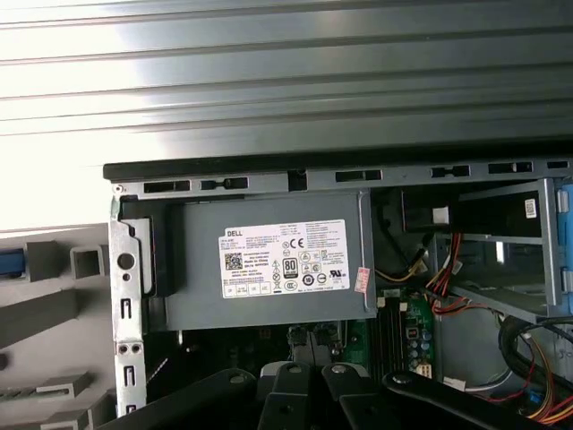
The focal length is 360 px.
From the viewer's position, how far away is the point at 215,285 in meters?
0.214

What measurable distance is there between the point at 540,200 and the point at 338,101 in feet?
0.720

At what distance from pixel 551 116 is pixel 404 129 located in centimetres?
16.3

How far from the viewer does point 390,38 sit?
0.378 m

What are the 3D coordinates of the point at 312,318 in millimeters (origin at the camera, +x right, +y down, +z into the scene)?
(16, 60, 215)

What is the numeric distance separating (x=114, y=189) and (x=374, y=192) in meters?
0.155

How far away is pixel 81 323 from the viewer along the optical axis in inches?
14.28

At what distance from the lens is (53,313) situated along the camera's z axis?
0.327 meters

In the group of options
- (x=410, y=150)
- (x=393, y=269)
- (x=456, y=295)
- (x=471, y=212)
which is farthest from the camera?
(x=393, y=269)

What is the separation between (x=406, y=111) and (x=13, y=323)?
408 millimetres

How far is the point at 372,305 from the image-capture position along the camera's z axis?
0.215 meters

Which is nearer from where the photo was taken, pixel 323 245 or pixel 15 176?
pixel 323 245

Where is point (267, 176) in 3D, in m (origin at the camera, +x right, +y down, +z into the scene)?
(-0.011, -0.025, 0.206)

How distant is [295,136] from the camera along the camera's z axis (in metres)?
0.374

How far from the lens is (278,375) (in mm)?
111

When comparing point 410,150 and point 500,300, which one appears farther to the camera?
point 500,300

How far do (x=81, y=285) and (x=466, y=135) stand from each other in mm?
434

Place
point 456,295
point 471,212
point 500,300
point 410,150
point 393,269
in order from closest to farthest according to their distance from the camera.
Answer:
1. point 410,150
2. point 500,300
3. point 471,212
4. point 456,295
5. point 393,269

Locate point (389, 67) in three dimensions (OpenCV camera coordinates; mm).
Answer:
(111, -163, 377)

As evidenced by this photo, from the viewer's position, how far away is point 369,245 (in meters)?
0.216

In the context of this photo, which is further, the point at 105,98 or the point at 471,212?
the point at 105,98

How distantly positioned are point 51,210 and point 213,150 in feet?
0.601

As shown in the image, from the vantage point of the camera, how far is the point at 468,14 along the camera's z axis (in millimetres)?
381
